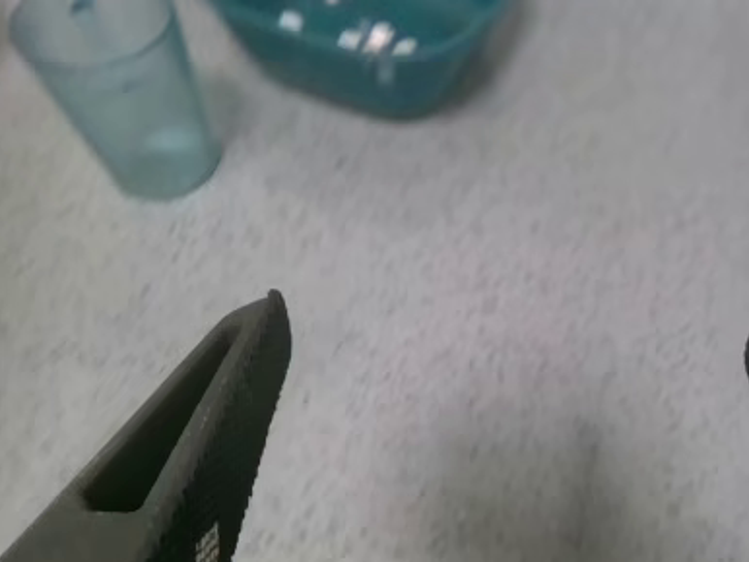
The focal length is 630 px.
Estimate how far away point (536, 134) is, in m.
0.463
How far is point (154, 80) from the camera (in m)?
0.345
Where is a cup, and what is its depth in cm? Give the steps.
Location: (121, 88)
Endpoints: (62, 110), (192, 69)
Apparent size = sqrt((192 - 62)^2 + (110 - 69)^2) = 136 px
Actual size: about 7.4 cm
Depth = focal length * actual size / apparent size = 630 * 7.4 / 136 = 34.3 cm
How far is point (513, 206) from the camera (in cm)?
43.0
